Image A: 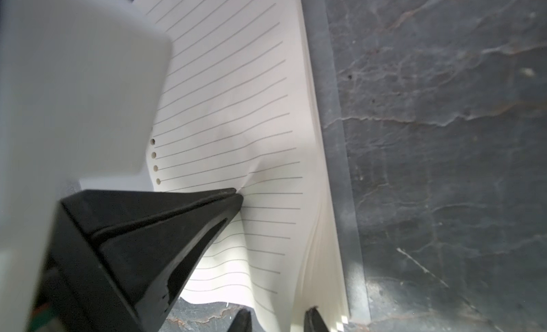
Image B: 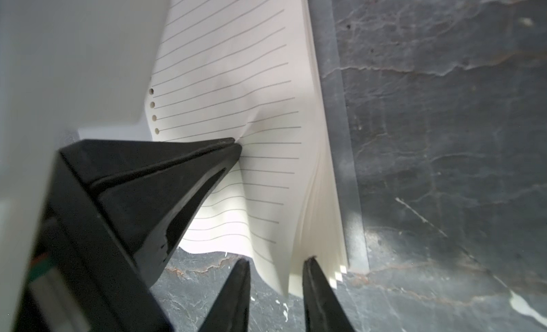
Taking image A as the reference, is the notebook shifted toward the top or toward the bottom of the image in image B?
toward the top
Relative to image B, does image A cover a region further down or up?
up
